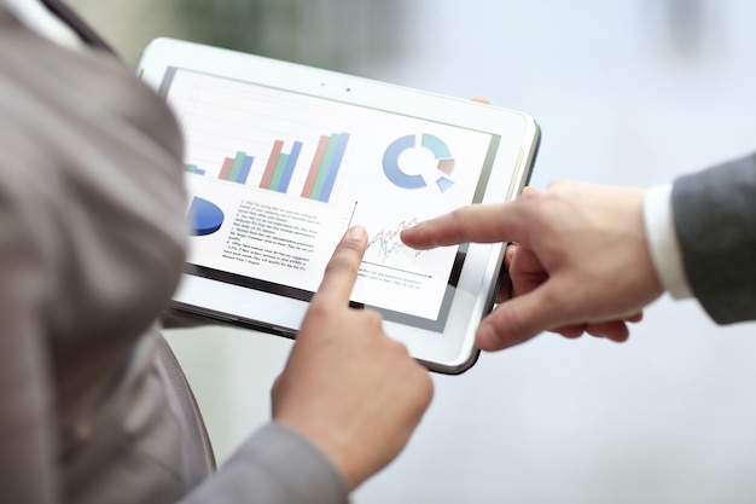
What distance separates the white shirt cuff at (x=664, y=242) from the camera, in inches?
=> Roughly 30.2 inches.
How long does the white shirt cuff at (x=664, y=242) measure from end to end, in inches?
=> Roughly 2.6 inches.
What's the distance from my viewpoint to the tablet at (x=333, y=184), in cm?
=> Roughly 90.9 centimetres.
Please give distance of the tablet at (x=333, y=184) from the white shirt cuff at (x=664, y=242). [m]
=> Roughly 0.248 metres.
